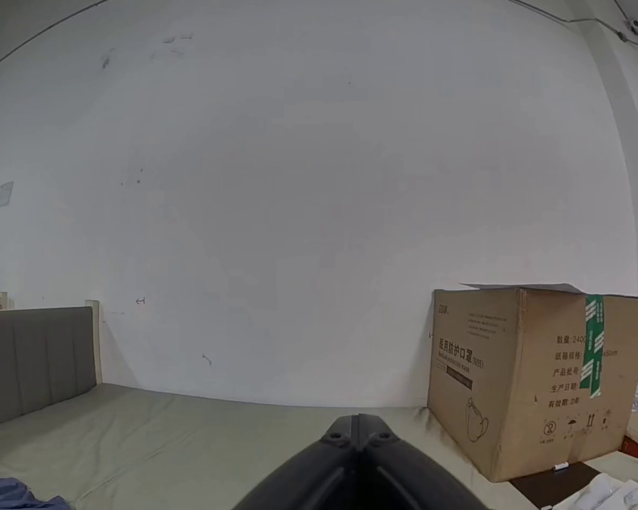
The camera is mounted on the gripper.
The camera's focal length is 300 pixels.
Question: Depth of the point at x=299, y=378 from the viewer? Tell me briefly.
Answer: Maybe 114.4 cm.

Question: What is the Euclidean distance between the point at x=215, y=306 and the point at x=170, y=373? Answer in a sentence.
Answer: My estimate is 37.1 cm.

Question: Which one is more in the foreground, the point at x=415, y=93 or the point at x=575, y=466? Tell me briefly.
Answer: The point at x=575, y=466.

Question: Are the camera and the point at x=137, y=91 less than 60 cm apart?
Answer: no

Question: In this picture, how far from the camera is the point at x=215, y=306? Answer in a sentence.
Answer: I'd say 119.3 cm.

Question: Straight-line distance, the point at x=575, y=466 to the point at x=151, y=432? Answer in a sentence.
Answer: It comes to 125.7 cm.

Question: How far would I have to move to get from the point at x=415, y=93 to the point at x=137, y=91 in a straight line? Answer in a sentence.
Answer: It's about 145.8 cm.

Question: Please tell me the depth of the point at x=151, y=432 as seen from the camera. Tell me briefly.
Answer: About 74.3 cm.

